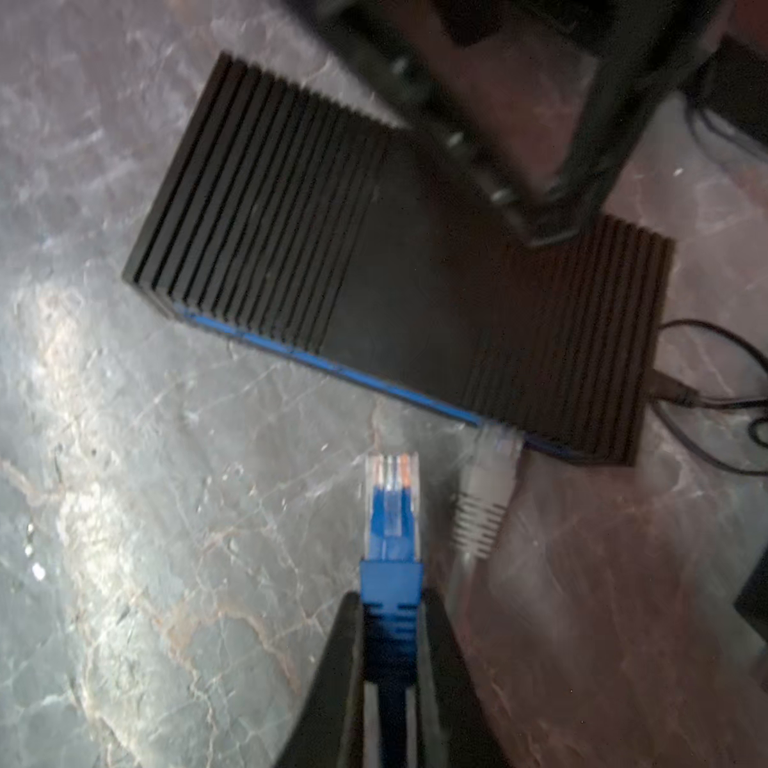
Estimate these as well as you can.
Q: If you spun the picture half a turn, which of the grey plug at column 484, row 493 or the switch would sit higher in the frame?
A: the grey plug
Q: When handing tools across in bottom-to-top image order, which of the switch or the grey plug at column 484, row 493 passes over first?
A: the grey plug
